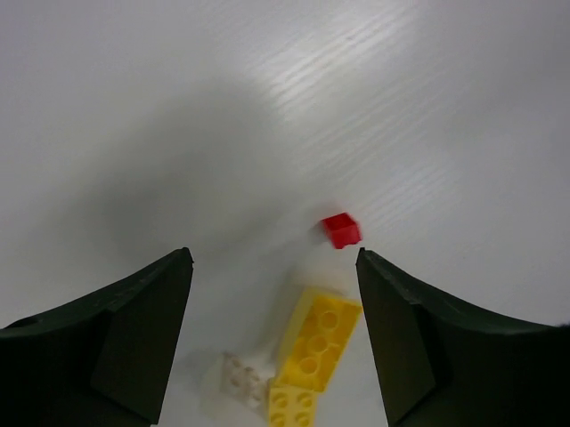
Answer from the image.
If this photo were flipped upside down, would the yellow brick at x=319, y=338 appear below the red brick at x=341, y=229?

no

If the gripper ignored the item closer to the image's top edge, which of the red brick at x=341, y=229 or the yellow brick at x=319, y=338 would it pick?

the yellow brick

